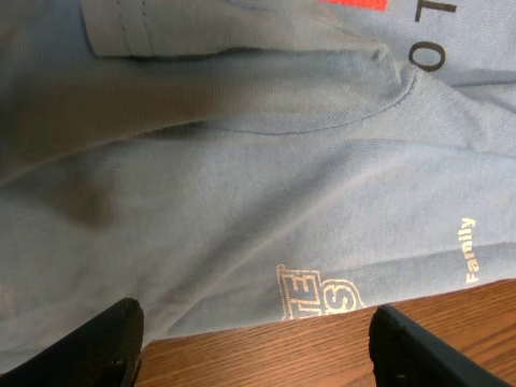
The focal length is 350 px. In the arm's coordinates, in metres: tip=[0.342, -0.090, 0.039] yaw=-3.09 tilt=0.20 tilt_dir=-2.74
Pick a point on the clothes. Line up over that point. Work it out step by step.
Clothes: pixel (235, 194)
Going straight down, the gripper lands at: (234, 234)
Offset right in the image: about 0.001 m
Offset up in the image: about 0.018 m
Image right, in the arm's axes = (cos(yaw), sin(yaw)) = (cos(-3.09), sin(-3.09)) = (-0.999, -0.052)
Image up, in the arm's axes = (-sin(yaw), cos(yaw)) = (0.052, -0.999)
Move = offset right * image right + offset up * image up = 0.001 * (-0.999, -0.052) + 0.018 * (0.052, -0.999) = (0.000, -0.018) m
Target = tip + move = (0.342, -0.090) + (0.000, -0.018) = (0.342, -0.108) m
Distance to move = sqrt(0.000^2 + (-0.018)^2) = 0.018 m
Lined up to begin with (within 0.02 m)? 0.018 < 0.02, so yes
